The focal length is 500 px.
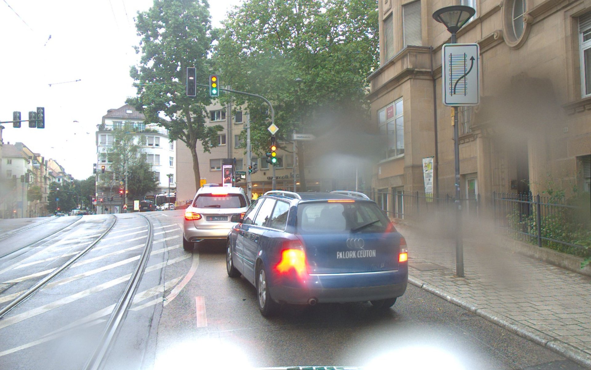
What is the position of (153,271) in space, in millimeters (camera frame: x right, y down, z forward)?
(-2661, 1541, 8992)

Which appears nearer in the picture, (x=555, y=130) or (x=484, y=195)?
(x=555, y=130)

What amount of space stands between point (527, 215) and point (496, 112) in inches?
183

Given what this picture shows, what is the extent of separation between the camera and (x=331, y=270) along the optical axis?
5.33m

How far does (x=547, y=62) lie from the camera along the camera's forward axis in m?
12.6

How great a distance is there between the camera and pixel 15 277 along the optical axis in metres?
8.71

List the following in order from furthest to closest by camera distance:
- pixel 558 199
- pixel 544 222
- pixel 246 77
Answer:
pixel 246 77 > pixel 558 199 > pixel 544 222

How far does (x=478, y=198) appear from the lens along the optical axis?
1434cm

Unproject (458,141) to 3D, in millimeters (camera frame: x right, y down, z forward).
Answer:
(5311, -1311, 16706)

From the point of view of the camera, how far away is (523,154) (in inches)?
557

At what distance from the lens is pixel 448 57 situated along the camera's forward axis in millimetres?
8350

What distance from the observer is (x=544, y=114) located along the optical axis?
12146 millimetres

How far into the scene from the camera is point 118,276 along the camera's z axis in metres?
8.66

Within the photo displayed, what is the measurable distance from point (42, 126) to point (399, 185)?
24.2m

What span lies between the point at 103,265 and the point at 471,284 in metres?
6.81

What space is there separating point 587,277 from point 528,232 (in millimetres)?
2549

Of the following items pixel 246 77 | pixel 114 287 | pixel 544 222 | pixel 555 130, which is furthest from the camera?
pixel 246 77

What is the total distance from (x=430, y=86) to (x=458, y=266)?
1073cm

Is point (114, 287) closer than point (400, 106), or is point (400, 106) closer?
point (114, 287)

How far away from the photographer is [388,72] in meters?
20.2

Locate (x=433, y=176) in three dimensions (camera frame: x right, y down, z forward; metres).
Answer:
(4.57, -0.19, 17.03)

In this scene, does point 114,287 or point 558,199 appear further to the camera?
point 558,199

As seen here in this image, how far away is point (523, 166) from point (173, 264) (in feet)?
32.9
